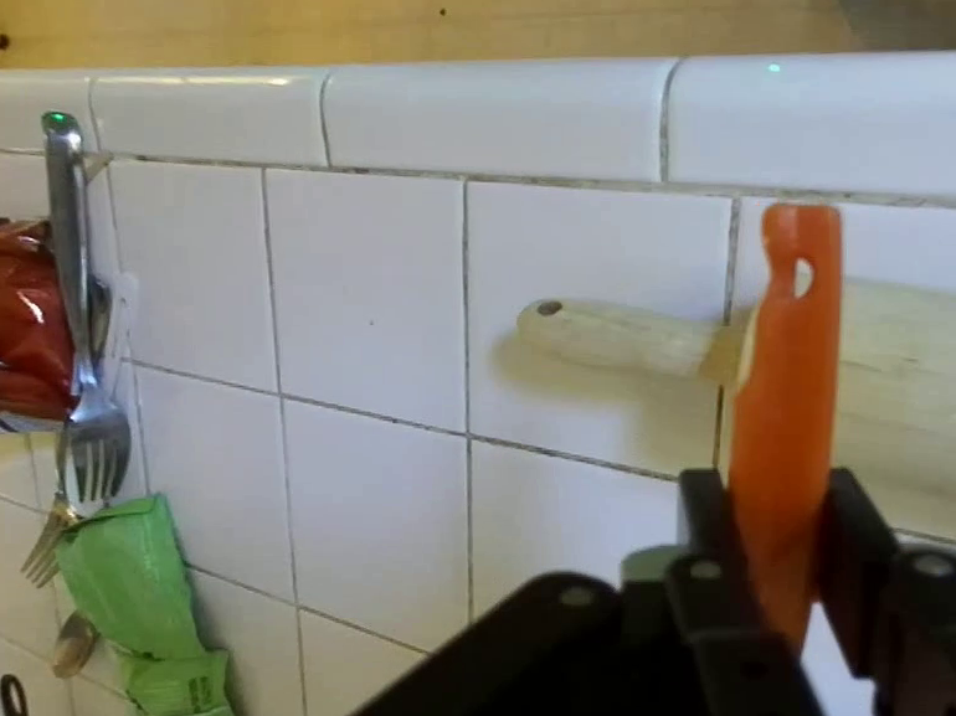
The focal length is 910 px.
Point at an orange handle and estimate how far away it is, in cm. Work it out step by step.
Position in the image: (785, 397)
Edge pixels: (733, 422), (831, 431)
Apparent size = √((831 − 733)² + (431 − 422)²) = 98 px
Actual size ≈ 1.7 cm
Distance from the camera = focal length × actual size ÷ apparent size = 910 × 1.7 ÷ 98 = 15.8 cm
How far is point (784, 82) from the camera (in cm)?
28.4
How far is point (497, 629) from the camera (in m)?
0.113
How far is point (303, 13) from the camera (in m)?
1.731
